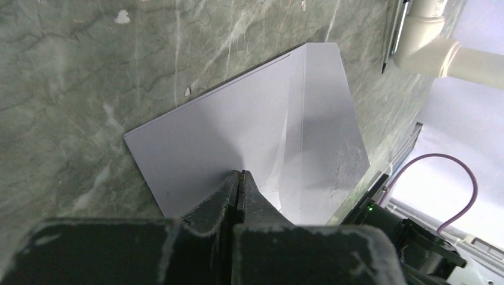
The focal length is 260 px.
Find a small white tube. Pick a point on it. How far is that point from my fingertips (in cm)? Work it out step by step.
Where the fingertips would meet: at (240, 174), depth ≈ 14.9 cm
Small white tube: at (476, 65), depth ≈ 21.0 cm
Forward = object depth - fingertip depth = 21.0 - 14.9 = 6.1 cm
Right of the fingertips ≈ 19.3 cm
Down from the fingertips ≈ -8.3 cm
Distance = sqrt(forward^2 + right^2 + down^2) = sqrt(6.1^2 + 19.3^2 + (-8.3)^2) = 21.9 cm
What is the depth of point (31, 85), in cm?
6.9
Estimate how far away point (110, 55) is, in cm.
8.0
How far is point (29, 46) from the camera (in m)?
0.066
